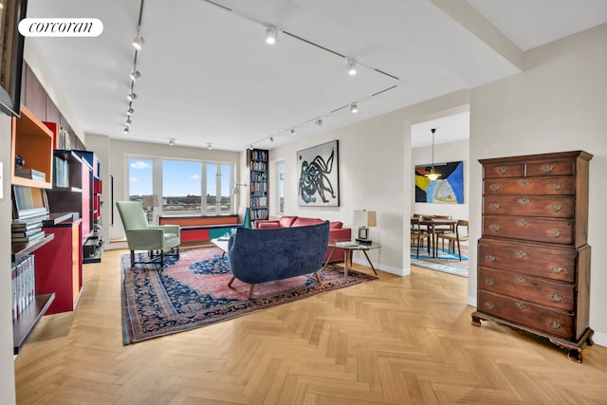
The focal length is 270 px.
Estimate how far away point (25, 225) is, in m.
1.487
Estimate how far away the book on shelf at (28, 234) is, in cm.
148.8
